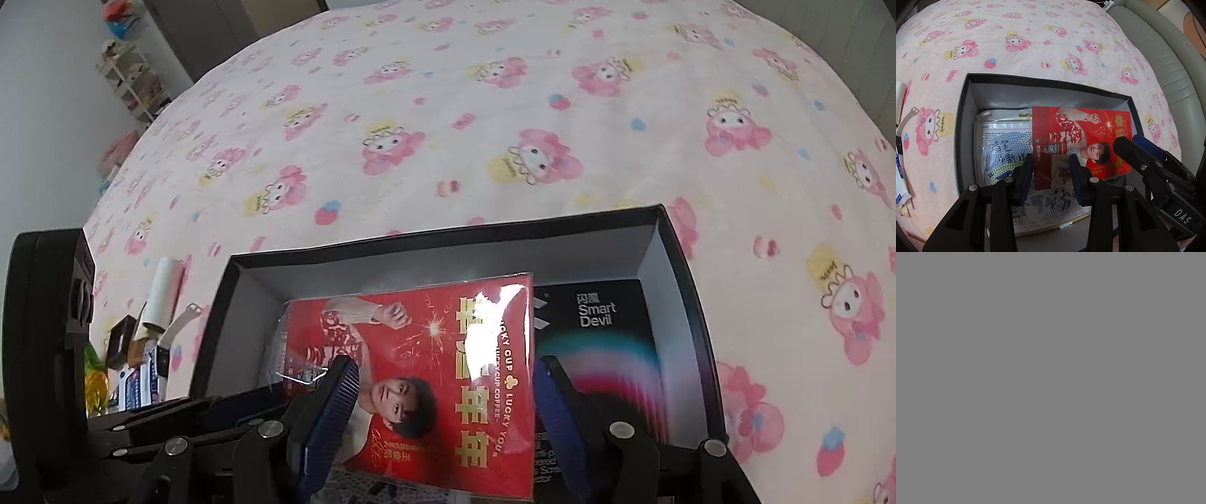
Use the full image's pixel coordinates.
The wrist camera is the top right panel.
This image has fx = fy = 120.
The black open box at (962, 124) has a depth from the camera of 3.9 in.
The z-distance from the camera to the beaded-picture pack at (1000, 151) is 6.0 in.
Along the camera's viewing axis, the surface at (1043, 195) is 6.0 in out.
